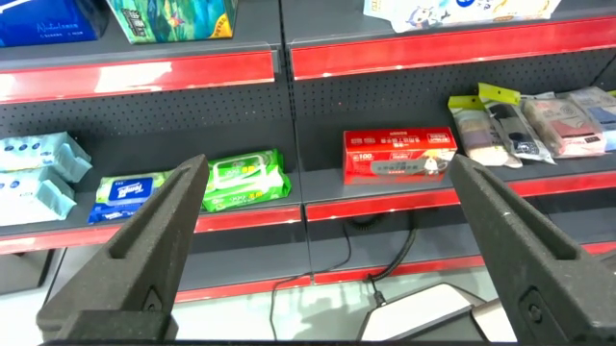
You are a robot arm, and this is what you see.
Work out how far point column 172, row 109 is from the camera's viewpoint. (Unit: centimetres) 74.0 centimetres
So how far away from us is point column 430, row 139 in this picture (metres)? 0.598 metres
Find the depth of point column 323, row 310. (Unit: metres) 0.897 metres
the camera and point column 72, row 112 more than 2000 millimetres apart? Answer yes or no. no
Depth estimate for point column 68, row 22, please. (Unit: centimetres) 36.3 centimetres
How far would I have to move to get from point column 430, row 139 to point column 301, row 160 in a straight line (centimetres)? 27.3 centimetres
